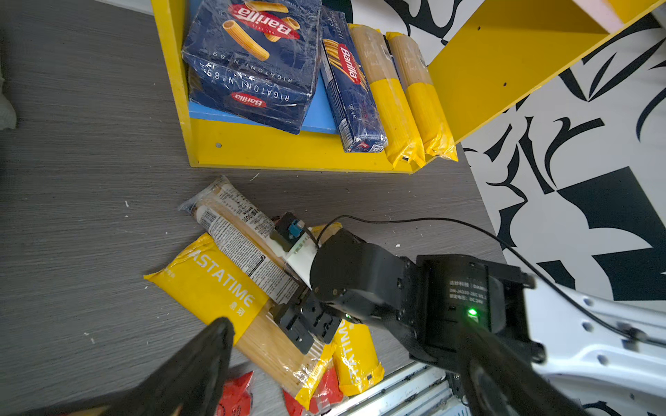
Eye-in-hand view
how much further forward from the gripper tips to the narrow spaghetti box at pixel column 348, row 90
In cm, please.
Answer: 33 centimetres.
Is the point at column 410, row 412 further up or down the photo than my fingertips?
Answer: Down.
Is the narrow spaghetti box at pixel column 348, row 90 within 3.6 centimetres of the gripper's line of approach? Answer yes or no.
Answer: No.
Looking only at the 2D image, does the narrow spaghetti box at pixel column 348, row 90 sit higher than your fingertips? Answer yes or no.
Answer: Yes.
